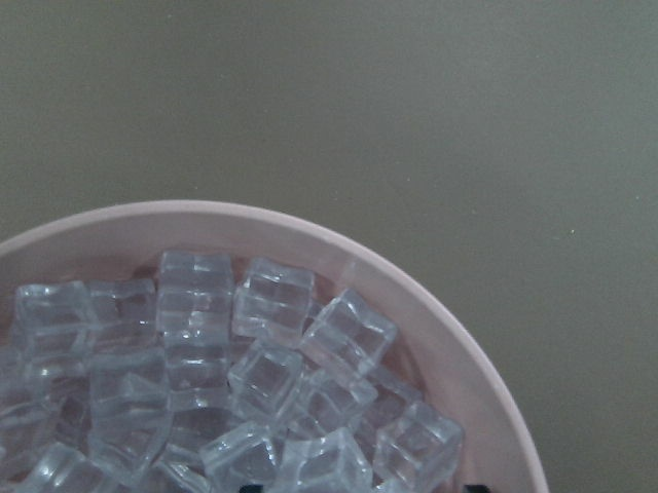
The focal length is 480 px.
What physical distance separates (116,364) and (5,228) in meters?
0.11

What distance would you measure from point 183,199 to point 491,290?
158 mm

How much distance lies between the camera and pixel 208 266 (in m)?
0.17

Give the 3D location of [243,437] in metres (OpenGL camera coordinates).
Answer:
(-0.030, -0.065, -0.165)

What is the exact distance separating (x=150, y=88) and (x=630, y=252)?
0.26 metres

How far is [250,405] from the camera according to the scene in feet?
0.56

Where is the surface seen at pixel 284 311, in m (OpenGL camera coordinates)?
(-0.016, -0.022, -0.171)

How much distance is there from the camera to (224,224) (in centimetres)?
15.8

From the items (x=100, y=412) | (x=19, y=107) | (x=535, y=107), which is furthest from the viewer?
(x=535, y=107)

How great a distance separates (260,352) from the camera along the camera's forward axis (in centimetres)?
17.2

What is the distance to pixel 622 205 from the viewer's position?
250 mm

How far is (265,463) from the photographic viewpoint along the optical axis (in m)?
0.16

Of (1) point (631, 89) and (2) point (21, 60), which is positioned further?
(1) point (631, 89)

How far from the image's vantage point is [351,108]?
0.25m

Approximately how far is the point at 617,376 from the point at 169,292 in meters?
0.21

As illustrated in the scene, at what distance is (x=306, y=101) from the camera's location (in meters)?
0.24

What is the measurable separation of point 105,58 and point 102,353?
0.513ft

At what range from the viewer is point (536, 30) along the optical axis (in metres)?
0.26

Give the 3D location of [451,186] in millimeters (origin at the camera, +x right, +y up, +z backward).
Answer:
(62, 32, -244)

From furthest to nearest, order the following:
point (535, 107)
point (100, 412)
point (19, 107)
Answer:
point (535, 107)
point (19, 107)
point (100, 412)

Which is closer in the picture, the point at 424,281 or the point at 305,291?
the point at 305,291
